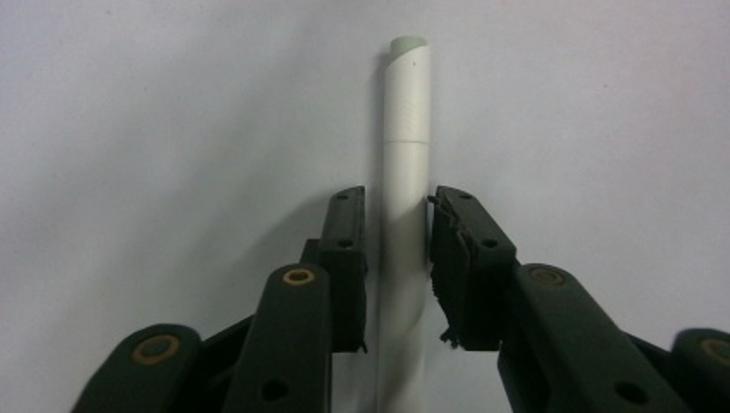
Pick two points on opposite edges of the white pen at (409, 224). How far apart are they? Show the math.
True size ≈ 1.1 cm
Edges: (381, 224), (426, 225)
Apparent size = √((426 - 381)² + (225 - 224)²) = 45 px
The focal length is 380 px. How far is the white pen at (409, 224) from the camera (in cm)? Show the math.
Depth = focal length · true size / apparent size = 380 · 1.1 / 45 = 9.3 cm
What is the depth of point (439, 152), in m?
0.11
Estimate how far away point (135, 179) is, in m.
0.11
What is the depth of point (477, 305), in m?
0.07
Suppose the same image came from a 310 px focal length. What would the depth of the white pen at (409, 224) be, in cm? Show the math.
Depth = focal length · true size / apparent size = 310 · 1.1 / 45 = 7.6 cm
